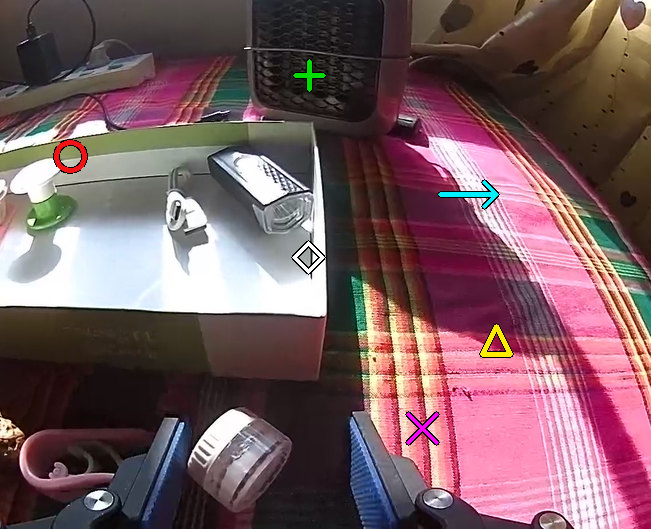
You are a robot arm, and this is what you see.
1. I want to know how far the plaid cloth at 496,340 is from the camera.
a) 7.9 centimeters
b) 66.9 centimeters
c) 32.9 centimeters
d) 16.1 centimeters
d)
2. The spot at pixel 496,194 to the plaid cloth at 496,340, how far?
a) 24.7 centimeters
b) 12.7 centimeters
b)
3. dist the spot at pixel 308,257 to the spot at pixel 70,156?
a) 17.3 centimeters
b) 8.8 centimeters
a)
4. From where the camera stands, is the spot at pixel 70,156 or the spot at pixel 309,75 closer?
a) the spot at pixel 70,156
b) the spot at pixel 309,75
a)
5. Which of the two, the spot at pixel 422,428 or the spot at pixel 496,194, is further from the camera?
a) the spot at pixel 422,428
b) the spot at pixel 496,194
b)
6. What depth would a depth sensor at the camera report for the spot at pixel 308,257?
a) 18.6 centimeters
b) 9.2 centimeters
a)
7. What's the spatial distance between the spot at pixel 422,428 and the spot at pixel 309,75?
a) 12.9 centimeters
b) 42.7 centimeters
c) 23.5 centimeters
c)
